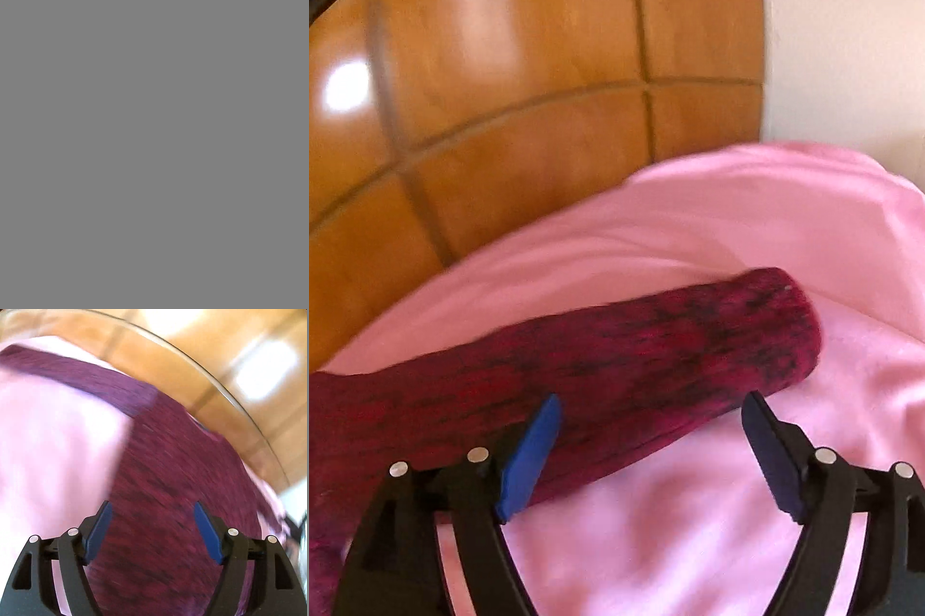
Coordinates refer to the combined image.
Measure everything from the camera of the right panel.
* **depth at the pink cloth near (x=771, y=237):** 312 mm.
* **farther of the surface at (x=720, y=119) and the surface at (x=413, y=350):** The surface at (x=720, y=119).
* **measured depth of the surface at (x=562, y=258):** 353 mm.
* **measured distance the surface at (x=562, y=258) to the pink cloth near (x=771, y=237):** 250 mm.
